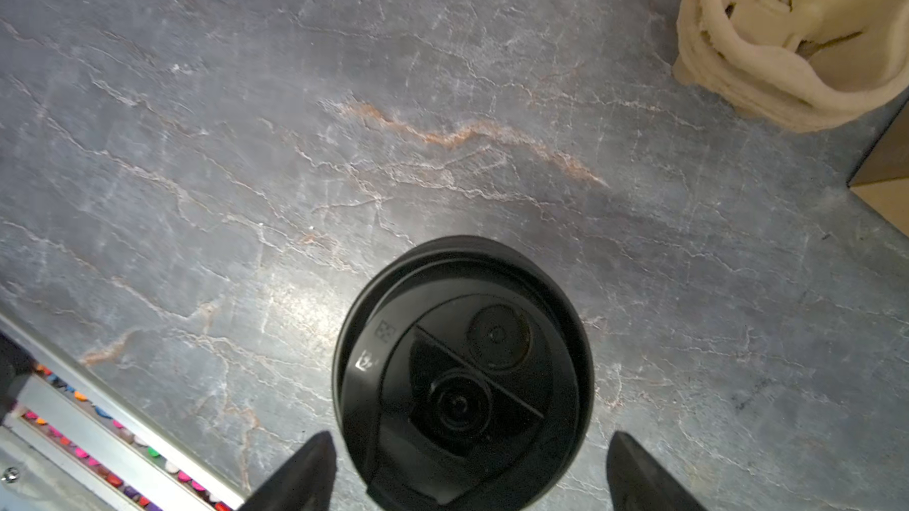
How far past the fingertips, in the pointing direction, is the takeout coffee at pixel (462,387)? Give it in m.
about 0.012 meters
